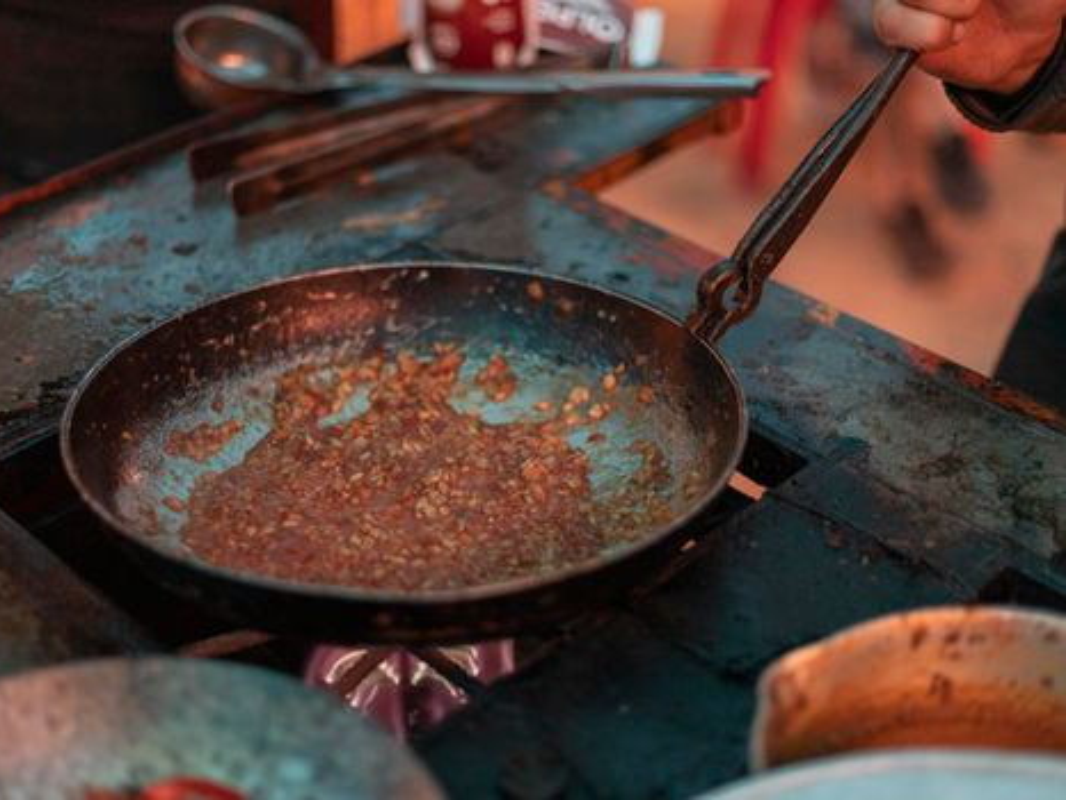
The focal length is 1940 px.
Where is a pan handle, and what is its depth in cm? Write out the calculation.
Location: (790, 211)
Opposite edges: (696, 334), (909, 51)
Size in the image = √((909 - 696)² + (334 - 51)²) = 354 px
Actual size ≈ 15.4 cm
Depth = focal length × actual size / size in the image = 1940 × 15.4 / 354 = 84.4 cm
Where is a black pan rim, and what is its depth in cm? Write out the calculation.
Location: (403, 597)
Opposite edges: (67, 467), (746, 440)
Size in the image = √((746 - 67)² + (467 - 440)²) = 680 px
Actual size ≈ 26.0 cm
Depth = focal length × actual size / size in the image = 1940 × 26.0 / 680 = 74.2 cm
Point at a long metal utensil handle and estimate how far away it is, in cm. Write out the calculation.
Location: (563, 81)
Opposite edges: (321, 81), (765, 81)
Size in the image = 765 - 321 = 444 px
Actual size ≈ 25.4 cm
Depth = focal length × actual size / size in the image = 1940 × 25.4 / 444 = 111.0 cm
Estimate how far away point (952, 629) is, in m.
0.683
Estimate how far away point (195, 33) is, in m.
1.199
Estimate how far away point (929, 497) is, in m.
0.855
